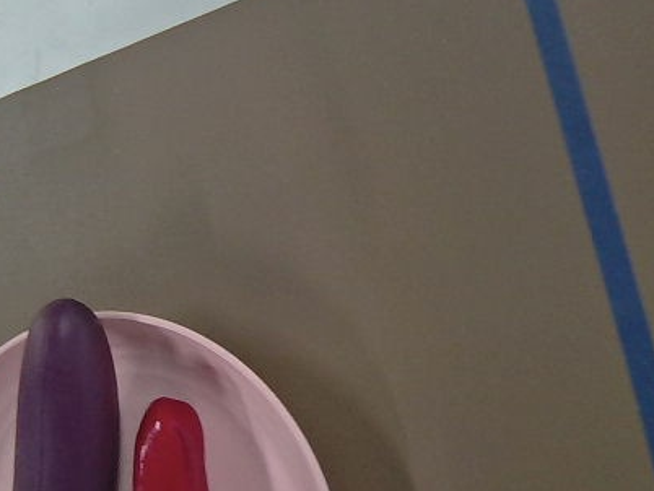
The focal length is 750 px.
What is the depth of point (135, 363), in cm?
32.2
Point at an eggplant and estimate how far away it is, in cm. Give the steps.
Pixel: (65, 457)
Opposite edges: (15, 466), (117, 475)
Apparent span = √((117 − 15)² + (475 − 466)²) = 102 px
Real span ≈ 3.9 cm
Distance from the camera = focal length × real span ÷ apparent span = 750 × 3.9 ÷ 102 = 28.7 cm
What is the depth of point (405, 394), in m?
0.285
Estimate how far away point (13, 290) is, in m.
0.355
